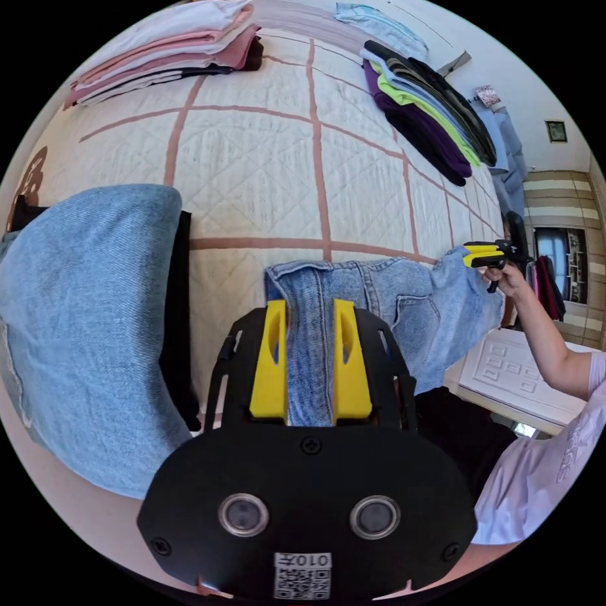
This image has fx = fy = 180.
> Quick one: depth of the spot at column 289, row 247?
8.2 inches.
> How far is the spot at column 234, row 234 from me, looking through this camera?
7.1 inches.
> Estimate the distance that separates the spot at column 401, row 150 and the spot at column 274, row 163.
11.6 inches.
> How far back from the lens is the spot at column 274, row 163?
7.1 inches.
